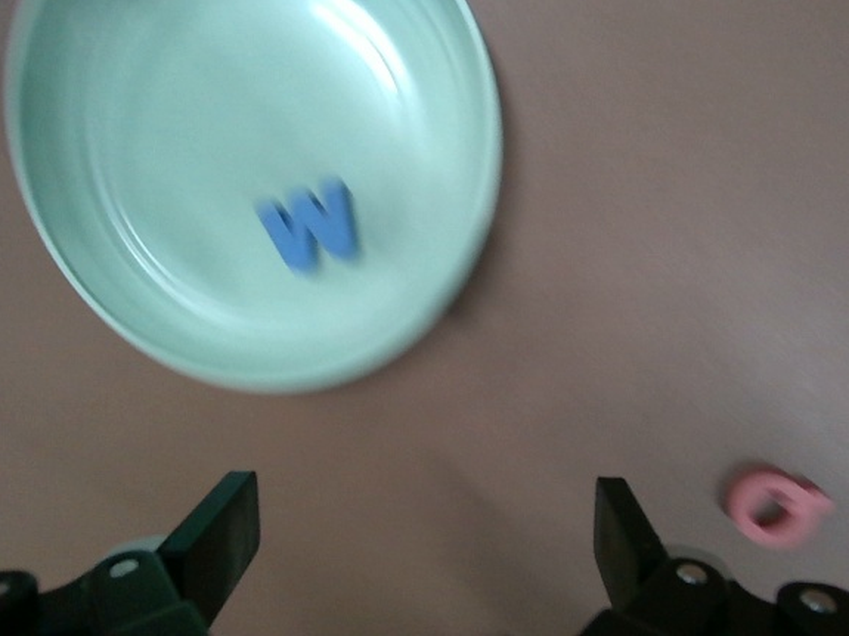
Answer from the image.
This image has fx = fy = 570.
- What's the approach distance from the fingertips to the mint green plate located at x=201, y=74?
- That'd be 3.3in.
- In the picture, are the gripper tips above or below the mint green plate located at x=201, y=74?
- The gripper tips appear below the mint green plate located at x=201, y=74 in the picture.
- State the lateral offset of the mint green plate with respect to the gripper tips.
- 3.9in to the left, more or less.
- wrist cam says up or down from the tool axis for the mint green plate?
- Up, in its own frame.
